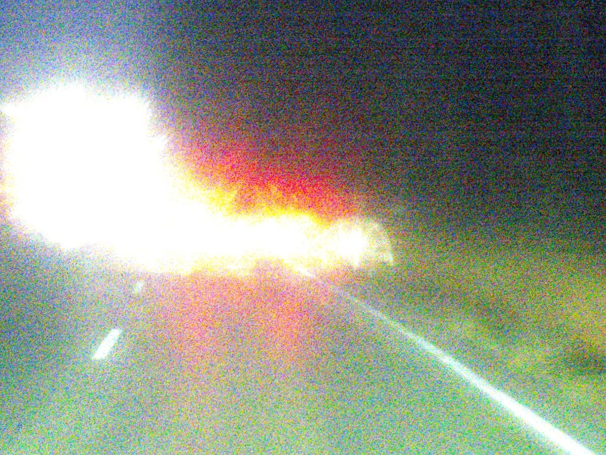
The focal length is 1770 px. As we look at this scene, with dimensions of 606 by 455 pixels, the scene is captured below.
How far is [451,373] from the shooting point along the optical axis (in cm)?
1677

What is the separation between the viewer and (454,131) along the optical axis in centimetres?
5647

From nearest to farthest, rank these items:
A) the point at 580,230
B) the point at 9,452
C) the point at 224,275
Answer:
the point at 9,452, the point at 224,275, the point at 580,230

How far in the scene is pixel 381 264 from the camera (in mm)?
37101

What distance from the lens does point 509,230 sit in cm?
3551

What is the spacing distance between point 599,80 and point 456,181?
31.8ft

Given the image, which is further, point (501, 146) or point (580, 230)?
point (501, 146)

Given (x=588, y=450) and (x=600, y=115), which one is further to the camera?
(x=600, y=115)

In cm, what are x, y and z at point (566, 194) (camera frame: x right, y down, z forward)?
(527, -64, 3551)

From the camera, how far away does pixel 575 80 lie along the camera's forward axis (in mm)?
40926

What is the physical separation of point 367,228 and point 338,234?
6.87 meters

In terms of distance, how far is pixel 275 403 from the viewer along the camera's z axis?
45.6ft

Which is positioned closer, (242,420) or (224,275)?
(242,420)

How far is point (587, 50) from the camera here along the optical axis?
1609 inches

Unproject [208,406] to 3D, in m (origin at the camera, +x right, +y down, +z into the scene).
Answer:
(-0.73, 1.38, 13.64)

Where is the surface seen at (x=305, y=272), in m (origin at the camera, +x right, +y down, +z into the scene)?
(0.04, 0.77, 30.35)

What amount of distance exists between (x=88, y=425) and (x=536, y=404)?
12.6 feet

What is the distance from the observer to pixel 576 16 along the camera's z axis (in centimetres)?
4088

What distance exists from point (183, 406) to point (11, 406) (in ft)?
4.42

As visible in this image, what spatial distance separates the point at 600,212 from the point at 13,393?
2228 centimetres

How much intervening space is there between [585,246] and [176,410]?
18.0 meters

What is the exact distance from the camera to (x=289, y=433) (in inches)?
480

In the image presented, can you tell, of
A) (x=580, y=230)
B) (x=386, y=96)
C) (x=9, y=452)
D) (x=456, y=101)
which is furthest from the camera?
(x=386, y=96)
